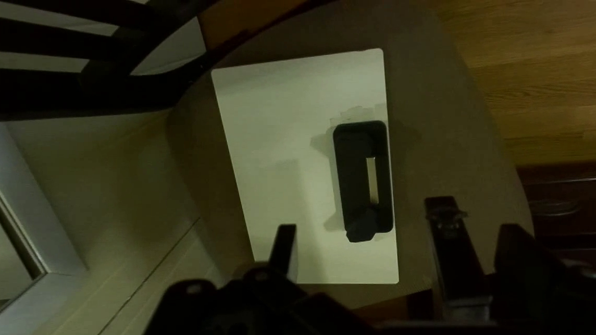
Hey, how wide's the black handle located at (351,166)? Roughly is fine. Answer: 60 mm
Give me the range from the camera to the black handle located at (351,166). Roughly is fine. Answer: 435 mm
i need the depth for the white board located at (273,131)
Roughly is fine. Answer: 450 mm
